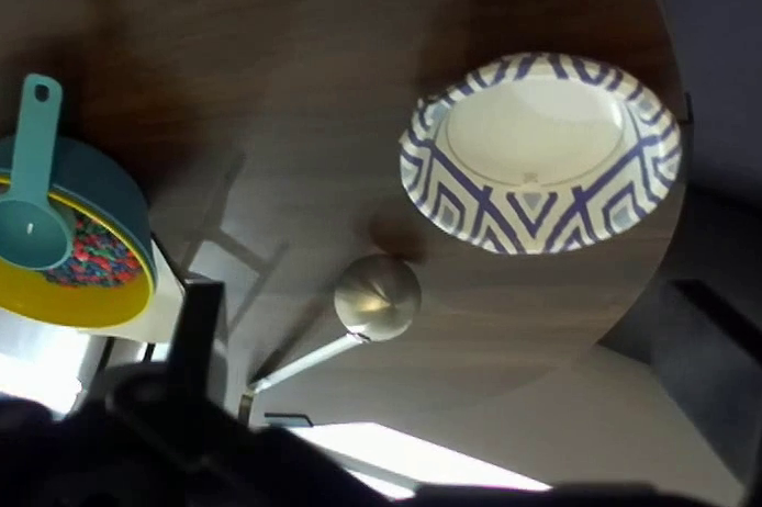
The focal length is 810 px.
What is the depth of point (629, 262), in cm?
55.6
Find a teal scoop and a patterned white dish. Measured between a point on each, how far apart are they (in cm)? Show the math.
Teal scoop: at (35, 134), depth ≈ 47.3 cm
Patterned white dish: at (541, 156), depth ≈ 48.4 cm
Difference across the image ≈ 30.1 cm
Depth difference = 48.4 − 47.3 = 1.1 cm
Distance = √(difference across the image² + depth difference²) = √(30.1² + 1.1²) = 30.1 cm
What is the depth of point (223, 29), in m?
0.467
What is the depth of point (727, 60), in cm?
114.4
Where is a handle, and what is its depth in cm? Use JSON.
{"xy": [379, 296], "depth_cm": 58.4}
